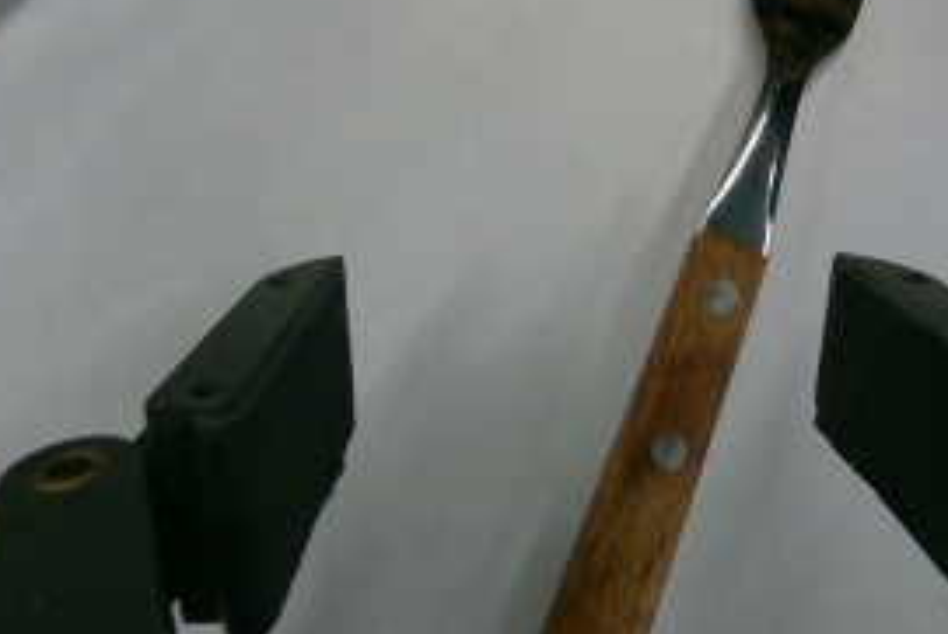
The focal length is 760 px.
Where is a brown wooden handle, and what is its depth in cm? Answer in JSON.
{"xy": [603, 607], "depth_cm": 11.8}
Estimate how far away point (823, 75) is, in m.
0.153
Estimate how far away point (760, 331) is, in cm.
14.0
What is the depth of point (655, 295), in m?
0.140
